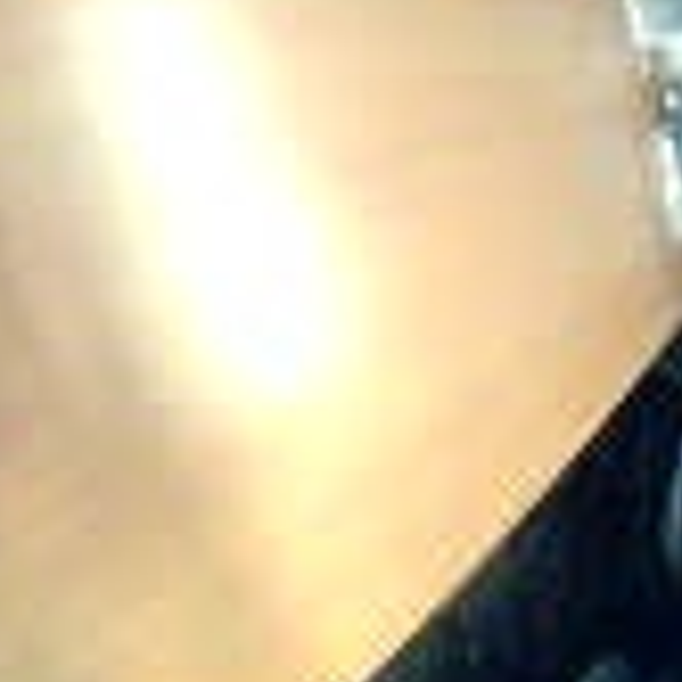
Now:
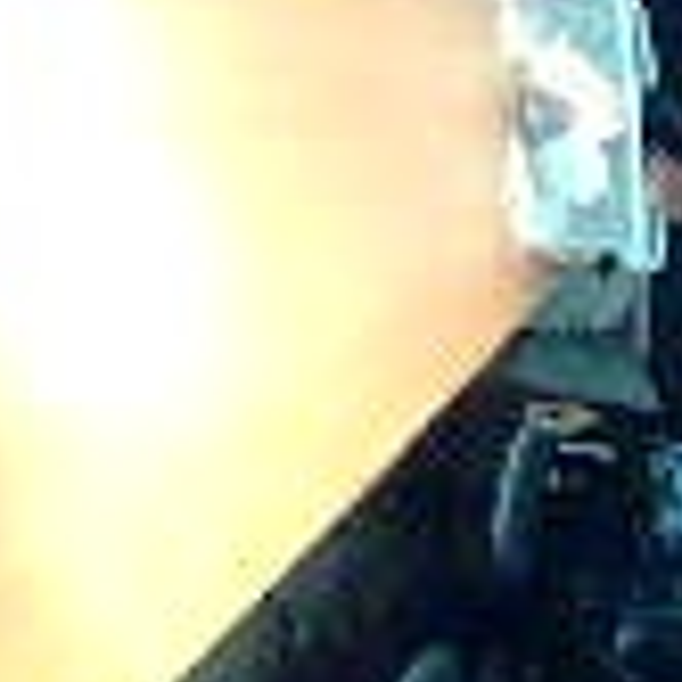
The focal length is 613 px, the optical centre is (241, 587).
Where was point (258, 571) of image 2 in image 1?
[451, 569]
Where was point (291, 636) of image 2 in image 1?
[463, 650]
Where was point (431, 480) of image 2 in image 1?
[610, 483]
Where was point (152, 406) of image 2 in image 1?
[337, 417]
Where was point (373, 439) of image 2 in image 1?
[557, 436]
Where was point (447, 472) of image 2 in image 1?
[626, 473]
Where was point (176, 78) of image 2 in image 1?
[333, 101]
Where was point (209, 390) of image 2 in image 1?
[390, 399]
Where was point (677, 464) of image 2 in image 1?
out of view
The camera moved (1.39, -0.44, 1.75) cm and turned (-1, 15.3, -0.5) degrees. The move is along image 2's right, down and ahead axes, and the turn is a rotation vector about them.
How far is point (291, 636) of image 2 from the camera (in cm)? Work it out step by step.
In image 1: (463, 650)
Lens distortion: too large to triangulate
Estimated depth ≈ 191.5 cm
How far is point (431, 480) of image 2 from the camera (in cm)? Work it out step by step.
In image 1: (610, 483)
Lens distortion: too large to triangulate
Estimated depth ≈ 243.3 cm
